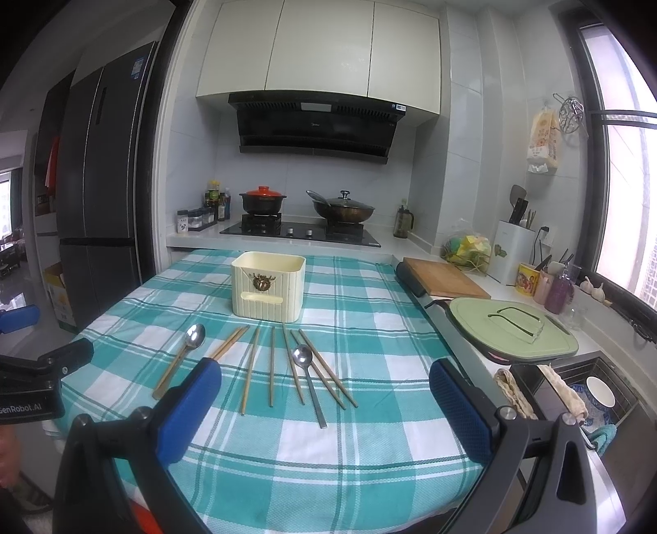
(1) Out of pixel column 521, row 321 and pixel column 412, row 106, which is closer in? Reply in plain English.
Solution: Closer: pixel column 521, row 321
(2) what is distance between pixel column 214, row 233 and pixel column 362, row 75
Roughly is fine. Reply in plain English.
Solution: Around 1066 mm, point to point.
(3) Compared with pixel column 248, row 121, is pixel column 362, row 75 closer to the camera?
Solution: Yes
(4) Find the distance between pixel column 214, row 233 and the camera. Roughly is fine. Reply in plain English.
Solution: I'd estimate 1104 mm.
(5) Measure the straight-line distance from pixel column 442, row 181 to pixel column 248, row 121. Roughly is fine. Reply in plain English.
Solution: Just about 1072 mm.
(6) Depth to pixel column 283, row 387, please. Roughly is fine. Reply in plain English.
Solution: Approximately 385 mm.
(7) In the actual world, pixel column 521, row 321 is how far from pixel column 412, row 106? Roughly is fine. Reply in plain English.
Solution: Around 1083 mm, point to point.
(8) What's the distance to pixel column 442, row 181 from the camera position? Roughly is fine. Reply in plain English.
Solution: It's 1020 mm away.
